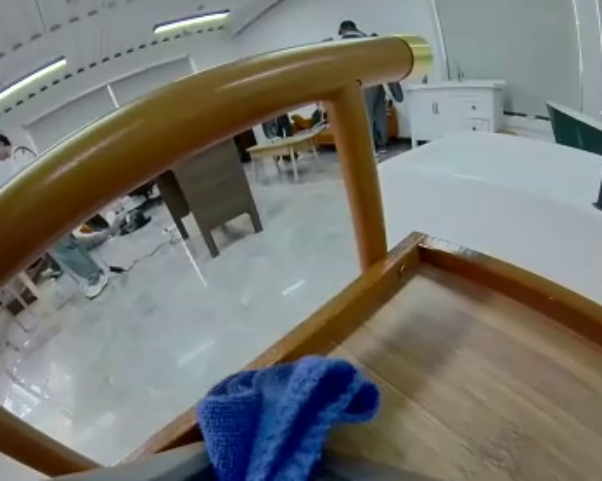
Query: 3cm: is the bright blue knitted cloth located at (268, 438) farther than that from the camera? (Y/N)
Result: Y
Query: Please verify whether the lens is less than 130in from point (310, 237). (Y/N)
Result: Y
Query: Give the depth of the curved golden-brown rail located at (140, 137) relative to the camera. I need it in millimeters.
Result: 79mm
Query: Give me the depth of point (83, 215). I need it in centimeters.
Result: 7.4cm
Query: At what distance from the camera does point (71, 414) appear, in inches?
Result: 31.9in
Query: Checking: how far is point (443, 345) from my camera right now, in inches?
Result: 4.9in
